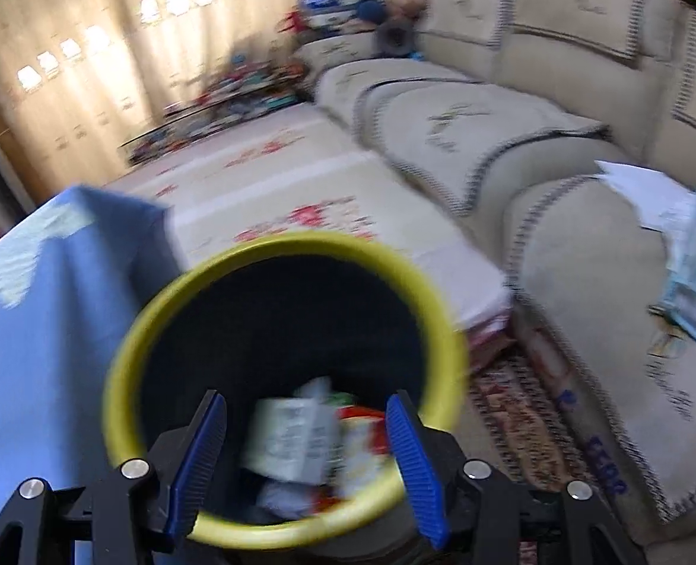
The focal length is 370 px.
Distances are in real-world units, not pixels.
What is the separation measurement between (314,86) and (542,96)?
3.813ft

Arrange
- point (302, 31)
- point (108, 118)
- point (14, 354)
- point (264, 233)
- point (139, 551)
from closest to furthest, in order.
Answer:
point (139, 551) < point (14, 354) < point (264, 233) < point (302, 31) < point (108, 118)

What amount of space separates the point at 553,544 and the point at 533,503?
0.01 m

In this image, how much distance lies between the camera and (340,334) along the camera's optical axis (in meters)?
0.32

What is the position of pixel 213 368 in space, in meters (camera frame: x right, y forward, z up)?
(-0.117, 0.299, -0.075)

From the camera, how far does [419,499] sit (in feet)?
0.26

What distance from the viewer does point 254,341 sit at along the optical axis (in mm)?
319

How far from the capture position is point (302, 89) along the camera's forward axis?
2.10 meters

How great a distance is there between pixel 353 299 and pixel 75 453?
0.23 m

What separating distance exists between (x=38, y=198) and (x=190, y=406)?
9.025 feet

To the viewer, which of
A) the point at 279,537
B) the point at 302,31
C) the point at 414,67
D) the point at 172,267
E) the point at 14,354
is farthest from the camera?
the point at 302,31

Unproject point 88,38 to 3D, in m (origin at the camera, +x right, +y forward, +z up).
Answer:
(-1.712, 1.631, 1.778)

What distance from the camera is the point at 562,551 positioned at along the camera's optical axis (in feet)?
0.16

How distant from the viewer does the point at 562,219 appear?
0.58 metres

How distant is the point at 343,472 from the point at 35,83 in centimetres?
302.1

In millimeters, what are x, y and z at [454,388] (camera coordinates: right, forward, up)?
(56, 177, -53)

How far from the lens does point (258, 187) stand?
1.39m

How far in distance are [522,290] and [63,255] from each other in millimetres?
762

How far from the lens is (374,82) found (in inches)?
51.23

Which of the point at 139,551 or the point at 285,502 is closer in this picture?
the point at 139,551

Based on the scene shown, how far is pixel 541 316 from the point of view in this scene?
66.1cm

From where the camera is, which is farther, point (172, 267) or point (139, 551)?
point (172, 267)

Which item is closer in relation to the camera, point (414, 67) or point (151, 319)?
point (151, 319)
